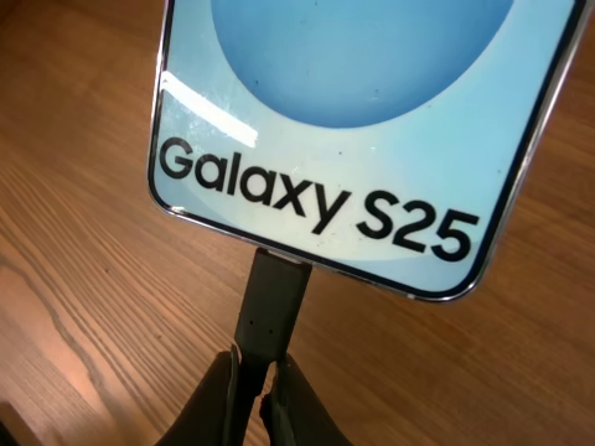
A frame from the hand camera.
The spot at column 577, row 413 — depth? around 34.0 cm
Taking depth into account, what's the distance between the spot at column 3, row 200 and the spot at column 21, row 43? around 27.1 cm
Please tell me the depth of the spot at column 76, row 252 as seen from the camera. around 45.4 cm
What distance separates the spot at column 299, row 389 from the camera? around 7.2 cm
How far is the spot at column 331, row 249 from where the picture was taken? around 7.1 cm
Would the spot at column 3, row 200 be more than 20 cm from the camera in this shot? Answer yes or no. yes
